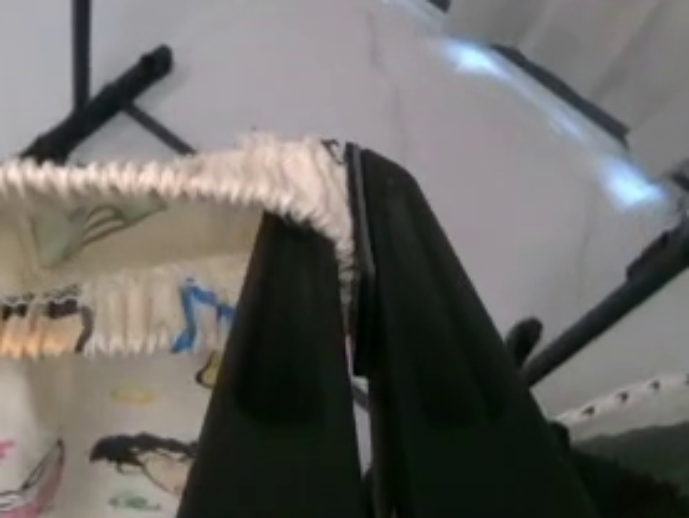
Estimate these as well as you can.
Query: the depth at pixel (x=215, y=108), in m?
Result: 1.31 m.
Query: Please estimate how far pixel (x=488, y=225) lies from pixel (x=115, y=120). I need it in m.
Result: 0.63 m.
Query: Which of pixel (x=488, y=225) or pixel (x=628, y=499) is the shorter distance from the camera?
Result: Pixel (x=628, y=499).
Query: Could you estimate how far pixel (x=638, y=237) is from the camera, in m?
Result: 1.42 m.
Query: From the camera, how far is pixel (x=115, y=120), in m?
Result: 1.23 m.
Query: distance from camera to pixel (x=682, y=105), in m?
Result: 1.37 m.
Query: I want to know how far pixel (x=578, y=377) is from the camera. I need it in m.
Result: 1.26 m.
